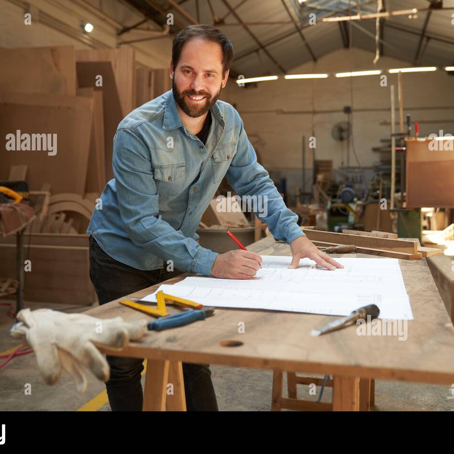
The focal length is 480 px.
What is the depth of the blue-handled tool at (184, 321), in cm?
99.0
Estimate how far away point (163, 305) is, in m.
1.109
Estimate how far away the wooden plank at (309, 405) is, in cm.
226.2
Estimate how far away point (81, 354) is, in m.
0.850
